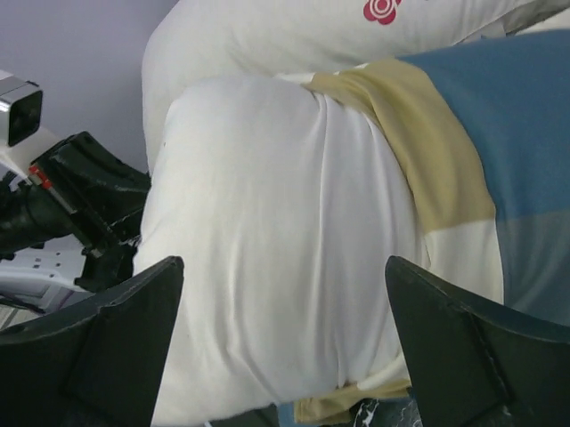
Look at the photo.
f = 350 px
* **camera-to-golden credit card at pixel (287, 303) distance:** Not in frame
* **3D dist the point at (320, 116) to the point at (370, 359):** 16 cm
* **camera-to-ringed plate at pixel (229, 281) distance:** Ringed plate not visible
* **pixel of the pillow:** (276, 249)
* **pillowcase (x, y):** (463, 151)
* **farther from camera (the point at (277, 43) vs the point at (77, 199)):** The point at (277, 43)
